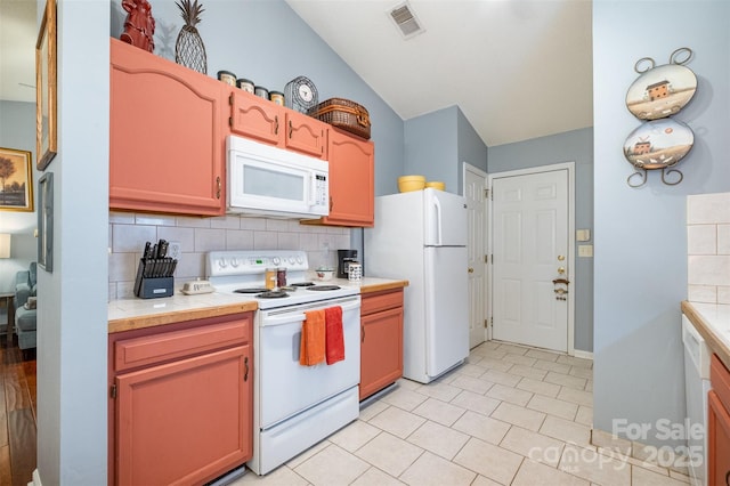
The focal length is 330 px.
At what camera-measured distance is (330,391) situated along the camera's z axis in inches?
78.0

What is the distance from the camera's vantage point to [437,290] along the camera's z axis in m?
2.78

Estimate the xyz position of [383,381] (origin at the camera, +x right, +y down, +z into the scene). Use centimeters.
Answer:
(14, 106, 250)

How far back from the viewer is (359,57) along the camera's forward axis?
3033 millimetres

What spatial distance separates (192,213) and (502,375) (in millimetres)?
2841

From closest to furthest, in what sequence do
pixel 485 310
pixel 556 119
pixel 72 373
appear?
1. pixel 72 373
2. pixel 556 119
3. pixel 485 310

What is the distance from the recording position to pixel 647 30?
1771mm

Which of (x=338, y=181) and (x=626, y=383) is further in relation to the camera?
(x=338, y=181)

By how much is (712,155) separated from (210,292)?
9.09 ft

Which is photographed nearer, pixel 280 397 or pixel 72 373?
pixel 72 373

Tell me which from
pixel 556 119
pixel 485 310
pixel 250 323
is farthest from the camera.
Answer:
pixel 485 310

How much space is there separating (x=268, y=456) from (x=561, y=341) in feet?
10.6

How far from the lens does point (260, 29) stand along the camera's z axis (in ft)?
7.89

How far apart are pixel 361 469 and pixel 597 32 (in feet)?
9.11

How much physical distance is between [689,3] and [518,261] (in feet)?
8.56

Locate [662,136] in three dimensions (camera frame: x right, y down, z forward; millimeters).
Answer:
(1561, -560, 1714)

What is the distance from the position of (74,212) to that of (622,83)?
267 cm

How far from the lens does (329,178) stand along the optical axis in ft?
8.09

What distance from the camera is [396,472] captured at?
1680 mm

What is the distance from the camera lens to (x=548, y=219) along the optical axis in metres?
3.64

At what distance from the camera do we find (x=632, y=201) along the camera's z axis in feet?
5.96

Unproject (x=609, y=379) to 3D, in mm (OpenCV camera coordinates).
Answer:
(1415, 789, 1887)
